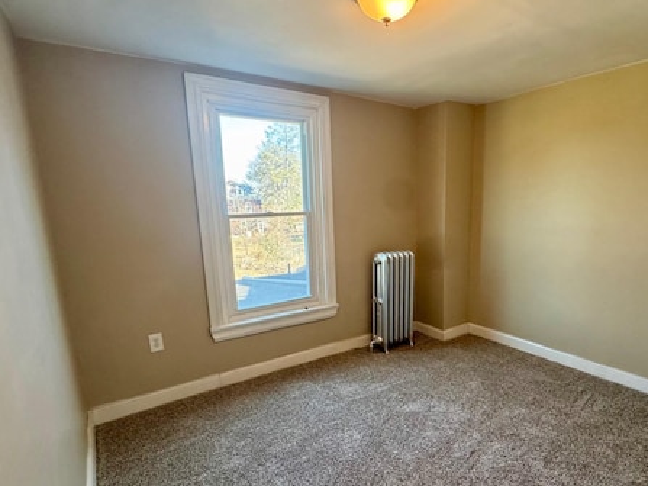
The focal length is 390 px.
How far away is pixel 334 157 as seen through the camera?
129 inches

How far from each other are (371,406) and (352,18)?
2.23 meters

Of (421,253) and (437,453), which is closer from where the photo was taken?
(437,453)

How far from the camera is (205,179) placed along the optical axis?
2767 millimetres

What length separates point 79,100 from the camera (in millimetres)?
2433

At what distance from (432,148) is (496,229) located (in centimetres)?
95

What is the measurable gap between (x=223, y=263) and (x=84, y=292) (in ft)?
2.70

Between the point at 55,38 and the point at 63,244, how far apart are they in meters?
1.08

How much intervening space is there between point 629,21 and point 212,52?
7.31 feet

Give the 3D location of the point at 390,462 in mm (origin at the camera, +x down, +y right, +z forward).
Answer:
(1164, 361, 1918)

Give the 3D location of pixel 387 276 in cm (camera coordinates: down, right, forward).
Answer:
(31, 59, 335)

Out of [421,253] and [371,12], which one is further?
[421,253]

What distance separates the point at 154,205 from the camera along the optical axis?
2649 millimetres

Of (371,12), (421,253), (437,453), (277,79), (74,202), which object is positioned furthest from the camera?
(421,253)

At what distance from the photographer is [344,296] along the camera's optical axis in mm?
3437

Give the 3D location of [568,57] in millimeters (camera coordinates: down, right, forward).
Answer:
(-1138, 1527, 2327)

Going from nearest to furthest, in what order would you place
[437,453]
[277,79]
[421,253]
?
[437,453]
[277,79]
[421,253]

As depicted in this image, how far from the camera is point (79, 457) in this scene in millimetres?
1804

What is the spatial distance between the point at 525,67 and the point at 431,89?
720 millimetres

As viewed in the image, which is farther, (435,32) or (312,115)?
(312,115)

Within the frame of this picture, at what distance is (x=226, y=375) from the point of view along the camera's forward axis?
2.93m

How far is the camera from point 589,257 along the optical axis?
2.70 m

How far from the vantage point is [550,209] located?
295 centimetres
